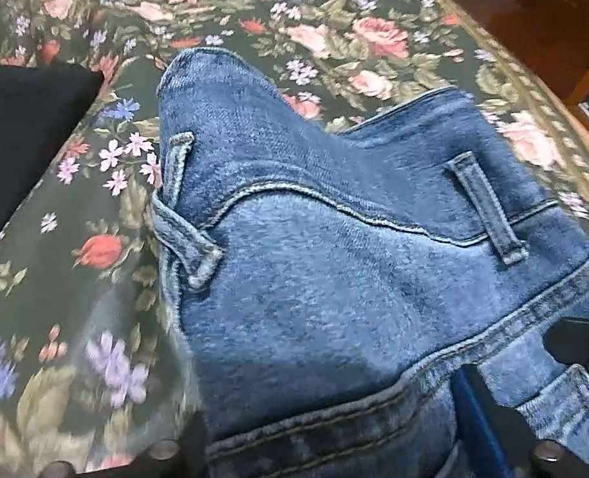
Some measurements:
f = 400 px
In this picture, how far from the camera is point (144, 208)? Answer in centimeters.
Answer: 17.1 cm
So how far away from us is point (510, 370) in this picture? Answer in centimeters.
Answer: 11.7 cm
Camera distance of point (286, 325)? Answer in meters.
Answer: 0.095 m
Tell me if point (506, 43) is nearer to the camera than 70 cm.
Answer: nope
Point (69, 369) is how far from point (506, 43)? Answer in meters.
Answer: 1.828 m
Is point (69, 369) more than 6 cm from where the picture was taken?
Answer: yep
